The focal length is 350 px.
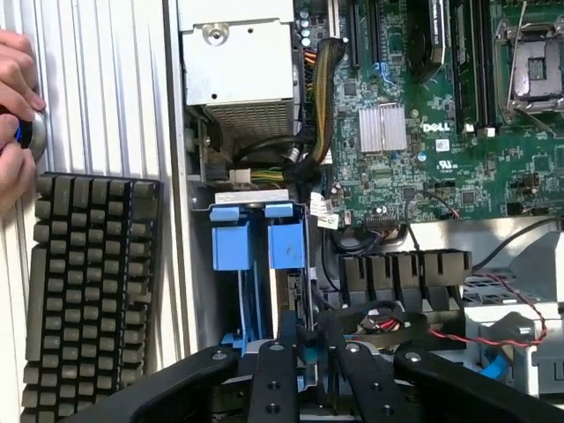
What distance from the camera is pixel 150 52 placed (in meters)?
0.374

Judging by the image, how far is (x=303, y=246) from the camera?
0.212 metres

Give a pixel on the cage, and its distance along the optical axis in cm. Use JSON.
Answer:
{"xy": [204, 209], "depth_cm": 22.2}

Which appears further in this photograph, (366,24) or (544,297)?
(366,24)

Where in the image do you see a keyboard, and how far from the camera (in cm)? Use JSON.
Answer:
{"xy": [88, 292], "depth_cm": 34.2}

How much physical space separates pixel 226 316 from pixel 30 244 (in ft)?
0.832

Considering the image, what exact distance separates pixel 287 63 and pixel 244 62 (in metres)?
0.025

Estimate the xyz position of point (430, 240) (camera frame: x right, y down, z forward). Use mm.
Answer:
(153, 25, 355)

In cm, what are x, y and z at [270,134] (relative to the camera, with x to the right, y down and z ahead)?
(-0.9, -6.7, 28.6)

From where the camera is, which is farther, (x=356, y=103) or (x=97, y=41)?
(x=97, y=41)

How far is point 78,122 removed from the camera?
1.237 feet

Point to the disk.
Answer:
[307,356]

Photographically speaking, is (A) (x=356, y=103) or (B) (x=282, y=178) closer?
(B) (x=282, y=178)

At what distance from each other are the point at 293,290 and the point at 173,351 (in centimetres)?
22.4

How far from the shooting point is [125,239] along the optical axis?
34.6cm

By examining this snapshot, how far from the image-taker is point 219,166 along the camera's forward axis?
0.743ft

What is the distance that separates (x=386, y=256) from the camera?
27.6 centimetres

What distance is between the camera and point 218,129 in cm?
24.1

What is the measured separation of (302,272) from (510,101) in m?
0.283

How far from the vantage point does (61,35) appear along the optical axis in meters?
0.376
